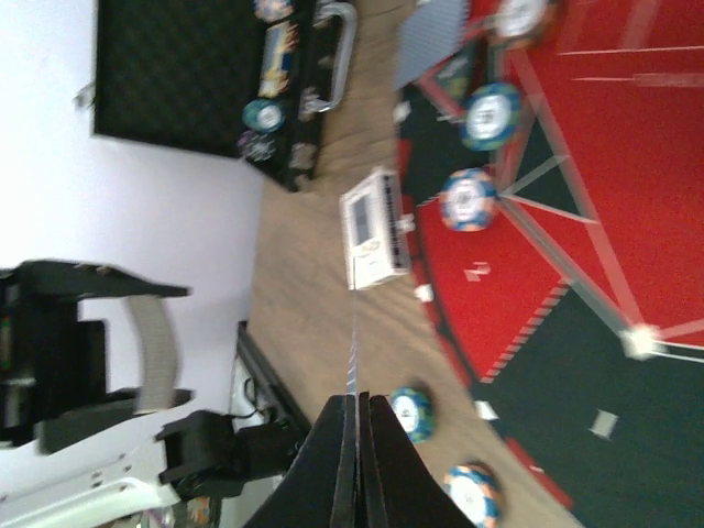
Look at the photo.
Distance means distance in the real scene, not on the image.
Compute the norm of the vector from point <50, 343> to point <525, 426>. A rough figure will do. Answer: 0.28 m
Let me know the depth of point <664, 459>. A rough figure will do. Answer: 0.18 m
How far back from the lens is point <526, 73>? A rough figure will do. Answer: 0.25 m
